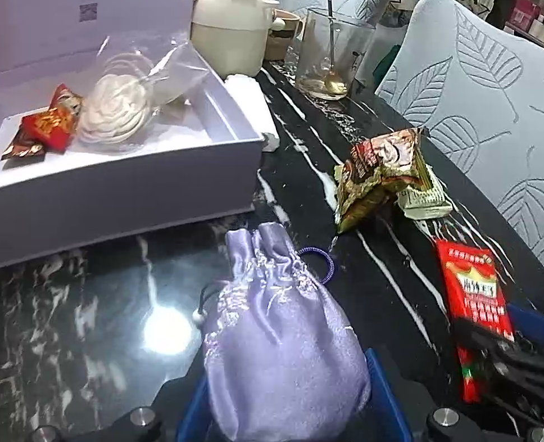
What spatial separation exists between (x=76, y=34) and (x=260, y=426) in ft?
1.215

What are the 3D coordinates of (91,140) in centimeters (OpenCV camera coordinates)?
(-14.7, -6.9, 25.0)

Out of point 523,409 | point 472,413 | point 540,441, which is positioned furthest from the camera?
point 472,413

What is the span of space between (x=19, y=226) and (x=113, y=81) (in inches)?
6.12

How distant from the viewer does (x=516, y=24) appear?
1167 mm

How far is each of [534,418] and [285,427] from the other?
126 mm

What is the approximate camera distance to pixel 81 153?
25.4 centimetres

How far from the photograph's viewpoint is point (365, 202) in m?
0.235

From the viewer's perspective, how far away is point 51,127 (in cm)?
24.1

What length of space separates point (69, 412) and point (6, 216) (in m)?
0.111

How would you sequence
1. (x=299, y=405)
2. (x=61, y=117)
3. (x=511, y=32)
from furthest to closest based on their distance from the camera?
1. (x=511, y=32)
2. (x=61, y=117)
3. (x=299, y=405)

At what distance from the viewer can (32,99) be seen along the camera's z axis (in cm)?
28.8

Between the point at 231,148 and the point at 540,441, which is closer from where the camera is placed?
the point at 540,441

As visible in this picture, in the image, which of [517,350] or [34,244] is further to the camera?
[34,244]

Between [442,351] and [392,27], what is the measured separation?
2198 mm

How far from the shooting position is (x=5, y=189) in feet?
0.469

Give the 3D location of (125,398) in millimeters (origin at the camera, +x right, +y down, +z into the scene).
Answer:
(-71, 82, 137)

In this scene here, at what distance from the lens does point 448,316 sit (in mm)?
207

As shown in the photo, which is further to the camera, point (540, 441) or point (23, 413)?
point (23, 413)

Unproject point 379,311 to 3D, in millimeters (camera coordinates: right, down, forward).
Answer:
(67, 55, 202)

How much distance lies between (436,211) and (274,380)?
0.810 ft

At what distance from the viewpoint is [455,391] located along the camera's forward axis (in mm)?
167

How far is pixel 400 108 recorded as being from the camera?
1.616 ft
